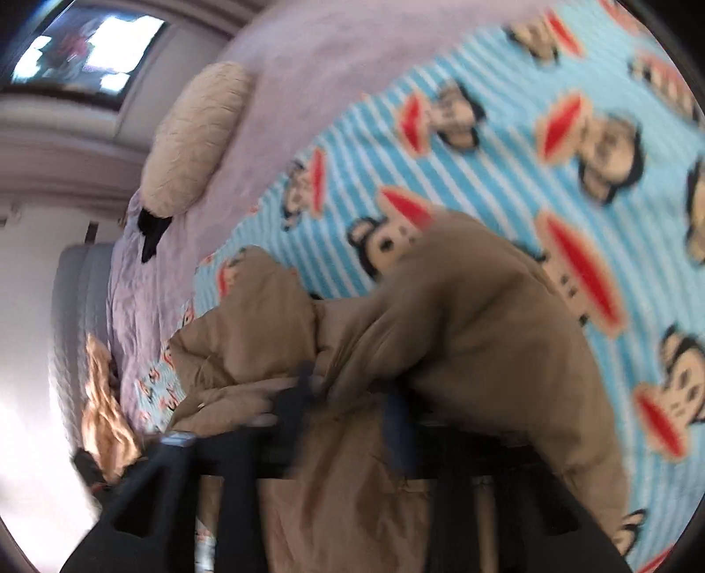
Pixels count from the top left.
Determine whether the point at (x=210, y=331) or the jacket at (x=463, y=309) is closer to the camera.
The jacket at (x=463, y=309).
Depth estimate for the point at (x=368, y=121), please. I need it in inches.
Approximately 8.1 in.
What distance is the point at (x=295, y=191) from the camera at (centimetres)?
Approximately 26.2 cm.
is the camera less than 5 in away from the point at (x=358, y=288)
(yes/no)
No.
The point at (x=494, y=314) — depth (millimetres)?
Approximately 83 mm.
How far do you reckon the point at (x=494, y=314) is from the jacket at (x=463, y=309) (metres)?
Approximately 0.011 m.
